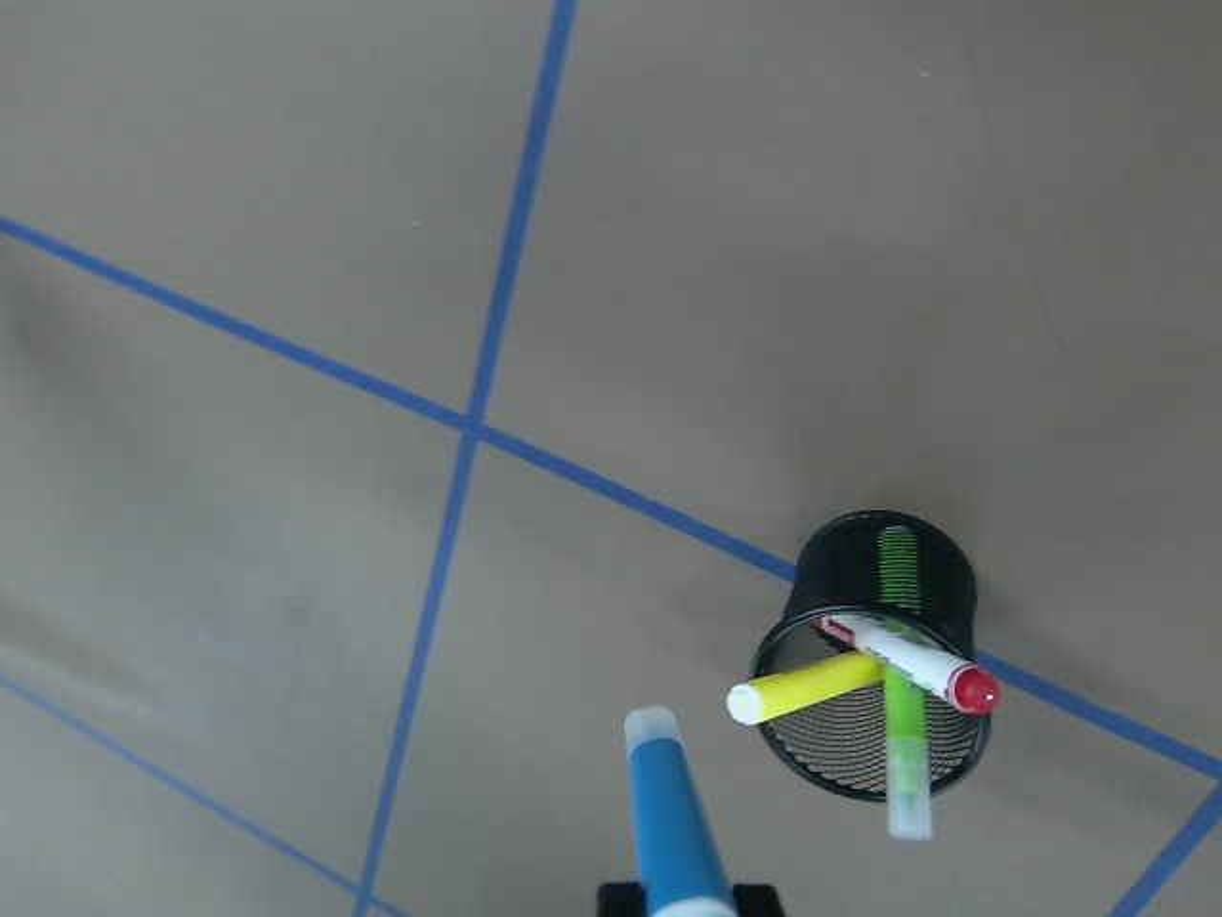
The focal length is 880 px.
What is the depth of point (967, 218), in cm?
35.3
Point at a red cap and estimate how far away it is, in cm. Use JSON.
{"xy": [974, 692], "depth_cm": 28.4}
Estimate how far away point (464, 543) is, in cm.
50.0
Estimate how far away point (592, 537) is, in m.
0.468
